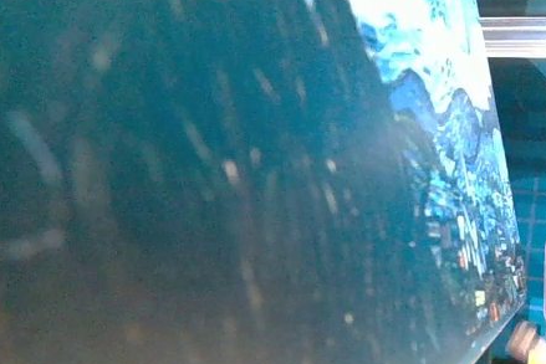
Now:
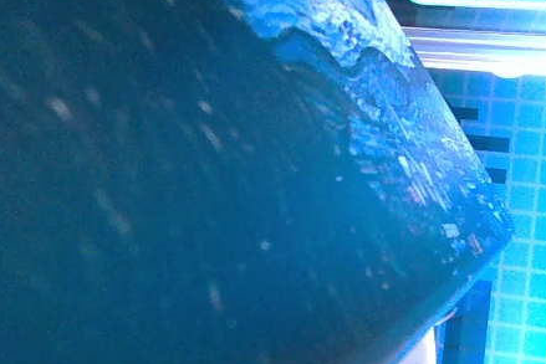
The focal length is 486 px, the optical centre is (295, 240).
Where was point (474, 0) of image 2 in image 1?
out of view
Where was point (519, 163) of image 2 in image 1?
out of view
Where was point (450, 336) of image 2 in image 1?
out of view
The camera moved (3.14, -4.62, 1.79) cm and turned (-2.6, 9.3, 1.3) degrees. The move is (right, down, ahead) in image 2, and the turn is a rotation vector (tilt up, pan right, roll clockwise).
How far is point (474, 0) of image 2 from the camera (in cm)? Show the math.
Same point in image 1: out of view, so can't triangulate
Depth ≈ 58.1 cm
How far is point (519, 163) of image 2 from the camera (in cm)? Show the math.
Same point in image 1: out of view, so can't triangulate
Depth ≈ 64.7 cm
